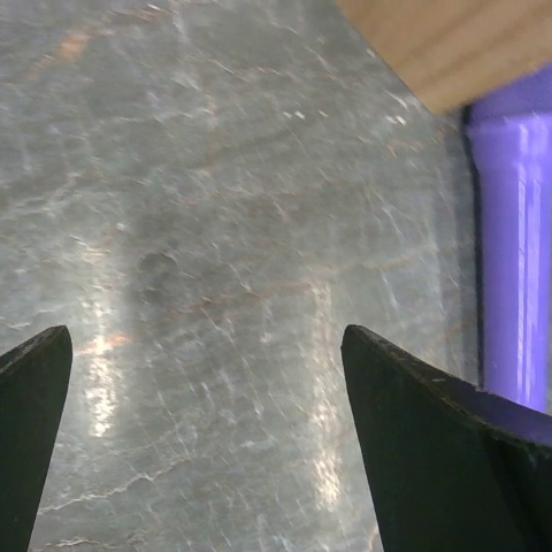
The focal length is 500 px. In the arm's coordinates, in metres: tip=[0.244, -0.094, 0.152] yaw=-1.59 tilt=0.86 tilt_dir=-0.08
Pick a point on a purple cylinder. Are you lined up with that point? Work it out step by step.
Purple cylinder: at (518, 138)
Where the gripper would land, going straight down: (192, 304)
Error right in the image ≈ 0.168 m
Error up in the image ≈ 0.087 m
Image right, in the arm's axes = (cos(yaw), sin(yaw)) = (cos(-1.59), sin(-1.59)) = (-0.019, -1.000)
Image up, in the arm's axes = (-sin(yaw), cos(yaw)) = (1.000, -0.019)
Move = error right × image right + error up × image up = 0.168 × (-0.019, -1.000) + 0.087 × (1.000, -0.019) = (0.084, -0.170) m
Target = tip + move = (0.244, -0.094) + (0.084, -0.170) = (0.328, -0.264) m
Length of the move = √(0.084² + (-0.170)²) = 0.190 m
Lined up (within 0.02 m)? 0.190 ≥ 0.02, so no
